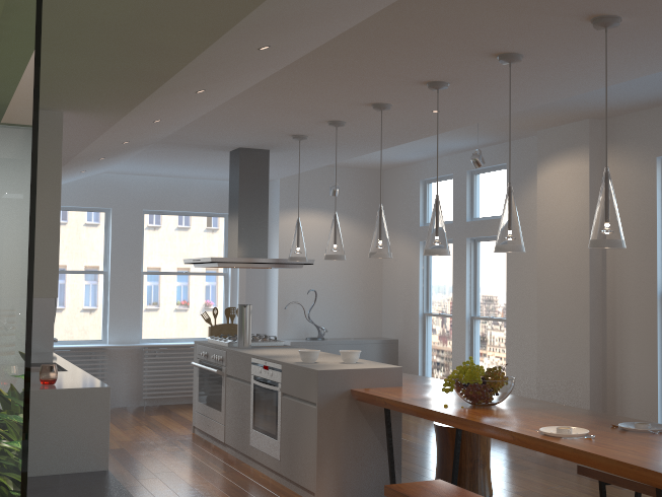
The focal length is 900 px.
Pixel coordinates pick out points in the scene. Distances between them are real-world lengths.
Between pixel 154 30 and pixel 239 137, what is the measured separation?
401 cm

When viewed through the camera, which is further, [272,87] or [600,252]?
[600,252]

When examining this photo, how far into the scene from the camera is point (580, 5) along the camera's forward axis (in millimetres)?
3615

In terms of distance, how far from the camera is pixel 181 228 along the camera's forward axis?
10.4 metres

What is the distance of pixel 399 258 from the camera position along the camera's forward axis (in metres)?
10.3

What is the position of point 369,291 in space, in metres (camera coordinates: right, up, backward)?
(0.46, -0.51, -10.58)

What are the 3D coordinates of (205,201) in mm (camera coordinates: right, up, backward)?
(-1429, 540, -10388)

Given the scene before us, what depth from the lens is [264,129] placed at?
683 cm

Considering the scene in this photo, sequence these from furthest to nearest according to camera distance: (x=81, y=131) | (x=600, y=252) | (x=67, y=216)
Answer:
(x=67, y=216), (x=600, y=252), (x=81, y=131)

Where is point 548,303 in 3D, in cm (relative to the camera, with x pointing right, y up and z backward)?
(184, -47, -749)

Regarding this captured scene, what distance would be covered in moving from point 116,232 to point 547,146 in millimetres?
4891

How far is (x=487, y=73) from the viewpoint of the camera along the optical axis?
4.85 meters

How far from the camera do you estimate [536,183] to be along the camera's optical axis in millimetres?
7894

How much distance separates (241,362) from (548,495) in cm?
254

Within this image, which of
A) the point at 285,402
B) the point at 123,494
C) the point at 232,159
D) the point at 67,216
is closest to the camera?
the point at 123,494

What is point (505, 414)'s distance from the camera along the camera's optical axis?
4628mm

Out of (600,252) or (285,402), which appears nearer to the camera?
(285,402)

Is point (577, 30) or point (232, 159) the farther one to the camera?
point (232, 159)

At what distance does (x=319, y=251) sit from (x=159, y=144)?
10.1ft

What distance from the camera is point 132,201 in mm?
10066

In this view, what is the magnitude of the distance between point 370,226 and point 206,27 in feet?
24.6

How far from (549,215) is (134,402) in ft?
16.7

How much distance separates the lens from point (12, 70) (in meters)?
2.55
